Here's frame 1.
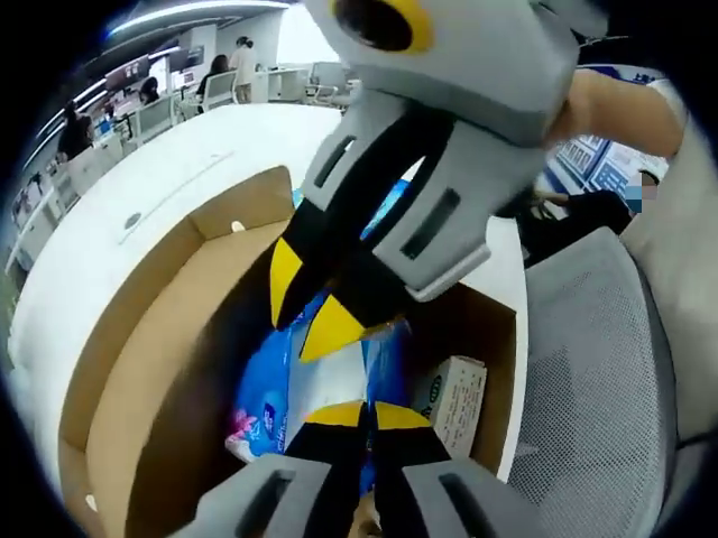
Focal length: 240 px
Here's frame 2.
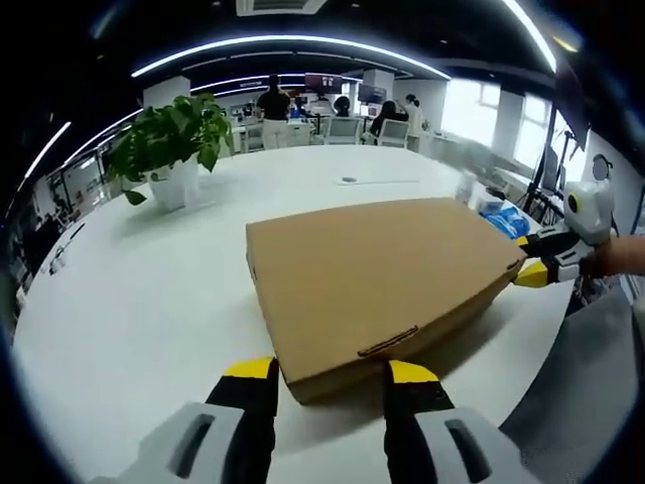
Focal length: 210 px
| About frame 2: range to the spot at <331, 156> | 30.8 inches |
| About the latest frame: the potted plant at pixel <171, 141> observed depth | 11.4 inches |
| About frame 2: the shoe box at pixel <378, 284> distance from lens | 5.3 inches |
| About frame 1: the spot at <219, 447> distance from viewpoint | 4.2 inches |
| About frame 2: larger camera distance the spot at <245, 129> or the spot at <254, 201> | The spot at <245, 129> |
